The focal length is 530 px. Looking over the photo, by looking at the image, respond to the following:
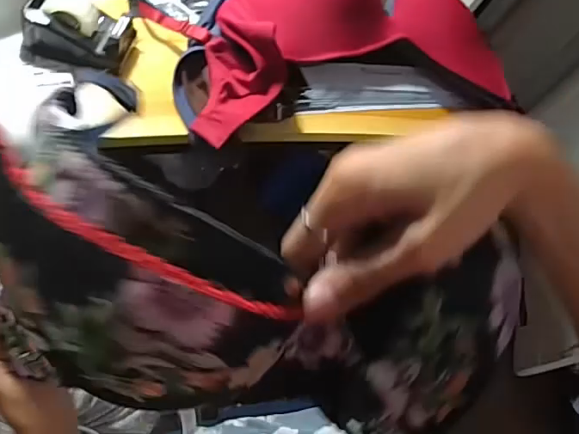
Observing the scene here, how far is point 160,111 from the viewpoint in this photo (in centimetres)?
44.5

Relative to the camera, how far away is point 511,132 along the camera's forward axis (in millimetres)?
200

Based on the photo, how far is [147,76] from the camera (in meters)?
0.450

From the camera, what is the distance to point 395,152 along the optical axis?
0.678 ft

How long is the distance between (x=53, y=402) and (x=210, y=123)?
25.9 centimetres

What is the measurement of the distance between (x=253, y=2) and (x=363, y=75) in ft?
0.488

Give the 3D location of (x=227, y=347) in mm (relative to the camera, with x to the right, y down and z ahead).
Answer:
(-20, 43, 171)

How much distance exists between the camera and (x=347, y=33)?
51.2 centimetres

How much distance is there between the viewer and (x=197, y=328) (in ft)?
0.525

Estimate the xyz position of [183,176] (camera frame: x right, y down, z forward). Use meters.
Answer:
(-0.089, -0.035, 0.444)

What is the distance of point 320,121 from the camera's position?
50.9 centimetres

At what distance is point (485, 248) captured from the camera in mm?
228

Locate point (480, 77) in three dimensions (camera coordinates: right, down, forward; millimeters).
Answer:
(221, -152, 550)

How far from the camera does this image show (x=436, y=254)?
208 mm
